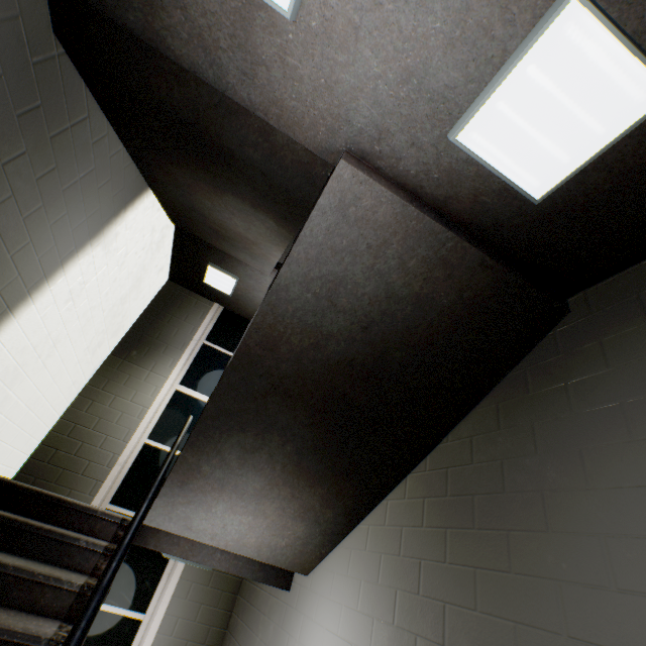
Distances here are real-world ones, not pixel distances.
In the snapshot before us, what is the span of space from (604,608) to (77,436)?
5.14 m

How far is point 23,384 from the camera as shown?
9.66 feet

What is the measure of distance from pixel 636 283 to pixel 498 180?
85 cm

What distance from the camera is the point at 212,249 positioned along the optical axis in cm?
484

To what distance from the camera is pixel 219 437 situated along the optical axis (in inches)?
86.2

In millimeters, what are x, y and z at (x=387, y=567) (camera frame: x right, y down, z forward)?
(419, 1600, 2111)

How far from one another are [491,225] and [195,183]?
2.24 metres

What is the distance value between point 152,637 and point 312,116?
5.27 m

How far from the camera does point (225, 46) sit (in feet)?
4.36

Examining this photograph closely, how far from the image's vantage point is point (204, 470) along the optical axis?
7.63 feet

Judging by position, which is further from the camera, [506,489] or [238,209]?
[238,209]

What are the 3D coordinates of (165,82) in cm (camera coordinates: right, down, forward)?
(-80, -122, 164)

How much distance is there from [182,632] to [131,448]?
2.20 m

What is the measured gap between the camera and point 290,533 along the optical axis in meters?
2.64

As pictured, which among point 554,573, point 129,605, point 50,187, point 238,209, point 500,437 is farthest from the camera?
point 129,605

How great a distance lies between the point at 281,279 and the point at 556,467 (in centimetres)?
159

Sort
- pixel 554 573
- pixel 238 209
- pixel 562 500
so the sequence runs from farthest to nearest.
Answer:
pixel 238 209 → pixel 562 500 → pixel 554 573

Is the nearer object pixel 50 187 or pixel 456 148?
pixel 456 148

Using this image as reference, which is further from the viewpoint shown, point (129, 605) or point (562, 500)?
point (129, 605)

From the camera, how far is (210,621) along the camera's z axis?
390cm

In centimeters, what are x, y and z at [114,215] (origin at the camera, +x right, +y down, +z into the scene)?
(-192, -99, 298)

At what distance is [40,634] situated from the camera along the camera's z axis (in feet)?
5.20

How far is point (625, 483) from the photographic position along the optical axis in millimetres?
1240
